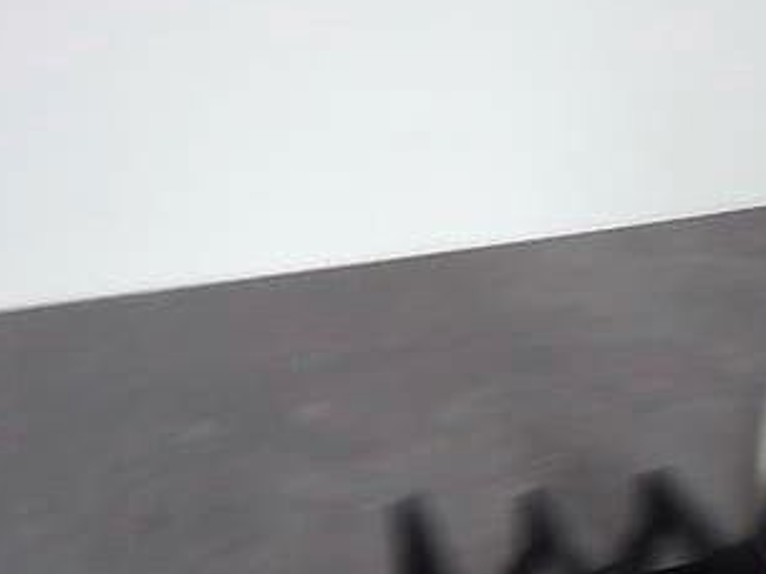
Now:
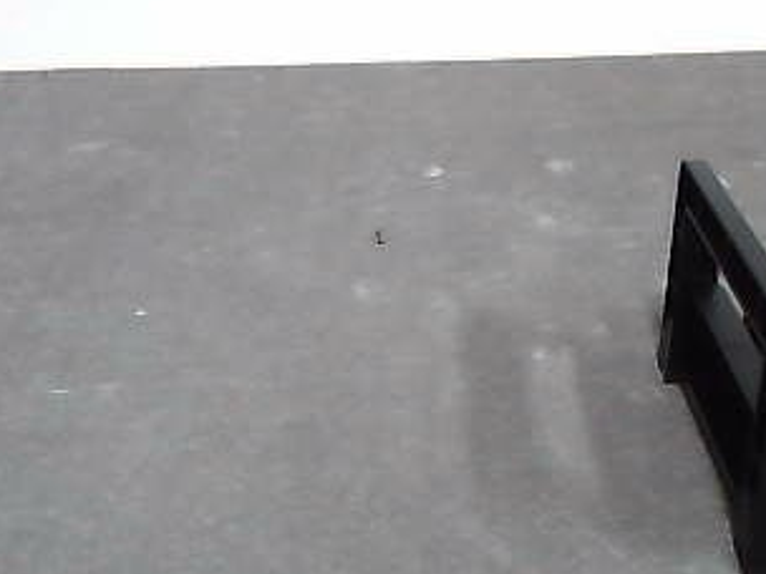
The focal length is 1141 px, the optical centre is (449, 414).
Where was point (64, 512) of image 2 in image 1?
out of view
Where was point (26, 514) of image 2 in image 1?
out of view
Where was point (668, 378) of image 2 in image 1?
out of view
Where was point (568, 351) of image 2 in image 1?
out of view
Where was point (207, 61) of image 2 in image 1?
out of view
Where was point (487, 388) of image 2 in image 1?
out of view
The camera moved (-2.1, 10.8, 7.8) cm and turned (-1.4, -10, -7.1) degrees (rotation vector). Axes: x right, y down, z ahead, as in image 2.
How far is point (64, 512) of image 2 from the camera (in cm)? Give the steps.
Same point in image 1: out of view, so can't triangulate
Estimated depth ≈ 34.7 cm
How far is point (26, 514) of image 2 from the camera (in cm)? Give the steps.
Same point in image 1: out of view, so can't triangulate
Estimated depth ≈ 34.6 cm
